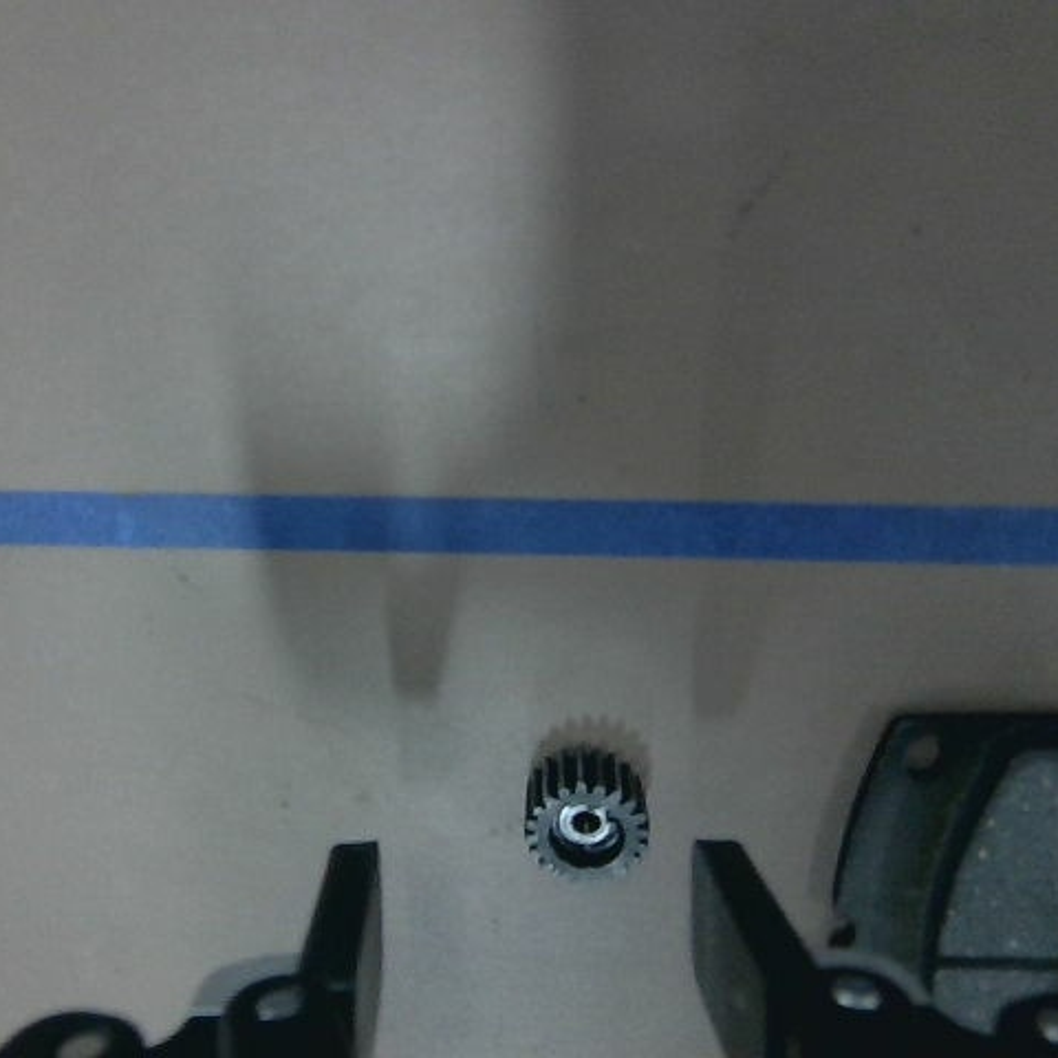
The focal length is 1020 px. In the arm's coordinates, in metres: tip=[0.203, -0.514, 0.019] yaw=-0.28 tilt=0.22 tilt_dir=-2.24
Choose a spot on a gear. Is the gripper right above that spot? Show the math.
Gear: at (585, 821)
Spot straight below the gripper: (536, 823)
Error right in the picture: about 0.009 m
Error up in the picture: about -0.002 m
Picture right, in the arm's axes = (cos(yaw), sin(yaw)) = (cos(-0.28), sin(-0.28)) = (0.961, -0.276)
Picture up, in the arm's axes = (-sin(yaw), cos(yaw)) = (0.276, 0.961)
Move = error right * picture right + error up * picture up = 0.009 * (0.961, -0.276) + (-0.002) * (0.276, 0.961) = (0.008, -0.004) m
Target = tip + move = (0.203, -0.514) + (0.008, -0.004) = (0.211, -0.518) m
Length of the move = sqrt(0.008^2 + (-0.004)^2) = 0.009 m
Lined up (within 0.02 m)? 0.009 < 0.02, so yes
